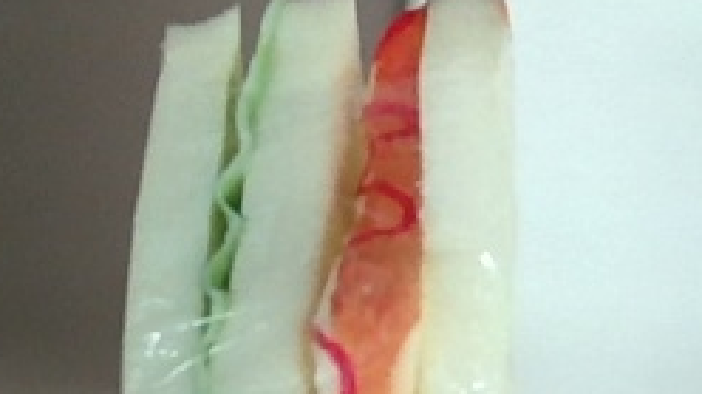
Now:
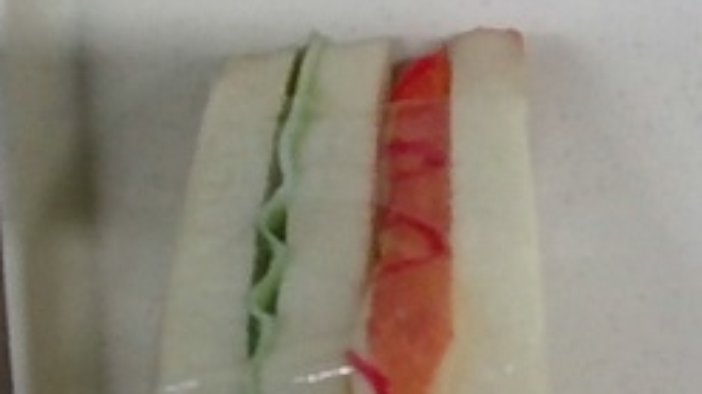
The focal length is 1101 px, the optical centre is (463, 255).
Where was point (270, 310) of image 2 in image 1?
moved
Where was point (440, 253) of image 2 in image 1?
moved
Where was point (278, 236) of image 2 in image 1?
moved
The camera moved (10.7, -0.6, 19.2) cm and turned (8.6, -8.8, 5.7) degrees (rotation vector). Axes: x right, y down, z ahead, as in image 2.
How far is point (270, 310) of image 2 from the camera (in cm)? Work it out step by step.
Match in image 1: it moved, so can't triangulate
Estimated depth ~ 14.5 cm
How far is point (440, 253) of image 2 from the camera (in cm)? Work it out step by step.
Match in image 1: it moved, so can't triangulate
Estimated depth ~ 14.7 cm
